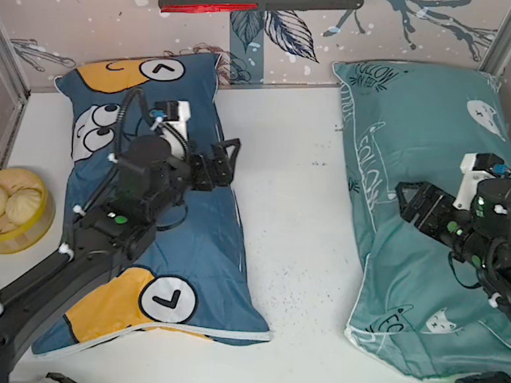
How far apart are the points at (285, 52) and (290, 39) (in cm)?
3.9
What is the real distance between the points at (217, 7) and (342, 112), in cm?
43.1
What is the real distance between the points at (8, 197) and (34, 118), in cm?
28.5
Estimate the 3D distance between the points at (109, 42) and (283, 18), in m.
0.424
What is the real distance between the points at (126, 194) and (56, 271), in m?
0.141
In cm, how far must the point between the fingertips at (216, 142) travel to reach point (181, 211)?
14.3
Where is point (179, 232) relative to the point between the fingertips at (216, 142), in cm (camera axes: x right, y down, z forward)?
-5.4, 13.3, -8.6
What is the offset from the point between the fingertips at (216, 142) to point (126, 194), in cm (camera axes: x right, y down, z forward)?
-11.4, 6.2, -18.3
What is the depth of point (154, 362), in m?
0.831
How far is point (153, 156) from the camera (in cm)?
61.7
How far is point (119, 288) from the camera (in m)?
0.806
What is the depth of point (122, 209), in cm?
64.7
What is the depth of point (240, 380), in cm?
80.5
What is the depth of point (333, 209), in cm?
100.1
